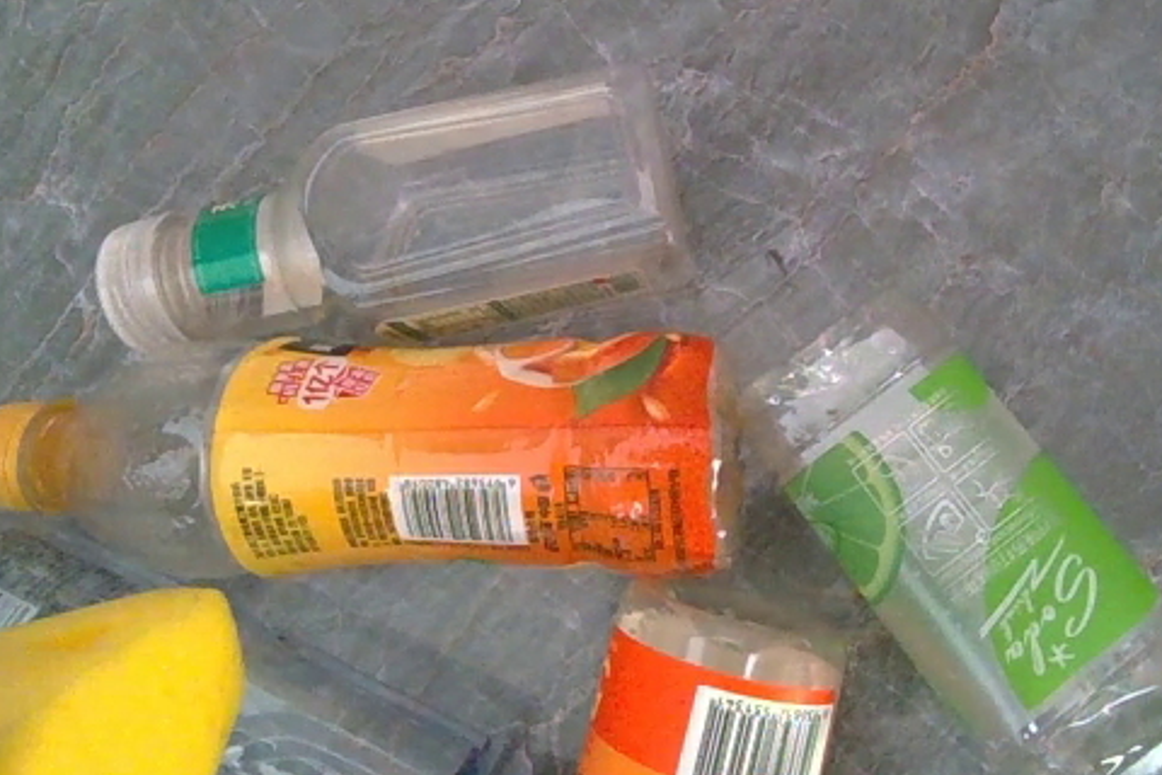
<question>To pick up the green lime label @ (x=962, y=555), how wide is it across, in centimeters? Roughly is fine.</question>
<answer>approximately 7 cm</answer>
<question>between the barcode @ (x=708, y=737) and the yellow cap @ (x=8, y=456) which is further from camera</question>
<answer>the yellow cap</answer>
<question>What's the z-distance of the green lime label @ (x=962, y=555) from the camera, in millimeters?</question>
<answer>approximately 214 mm</answer>
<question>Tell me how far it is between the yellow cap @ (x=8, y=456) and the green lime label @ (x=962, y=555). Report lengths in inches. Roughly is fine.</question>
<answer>approximately 10 in</answer>
